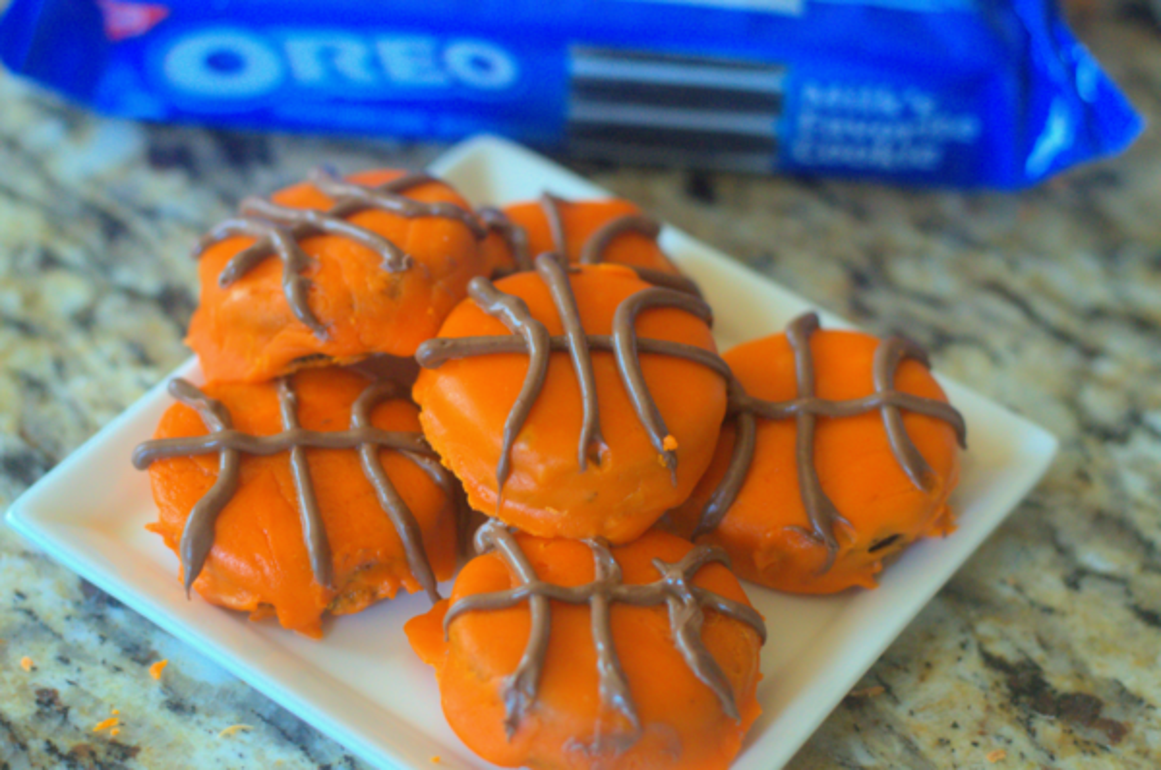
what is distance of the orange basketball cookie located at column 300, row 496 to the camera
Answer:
9.2 inches.
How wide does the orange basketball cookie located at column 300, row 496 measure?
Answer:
2.0 inches.
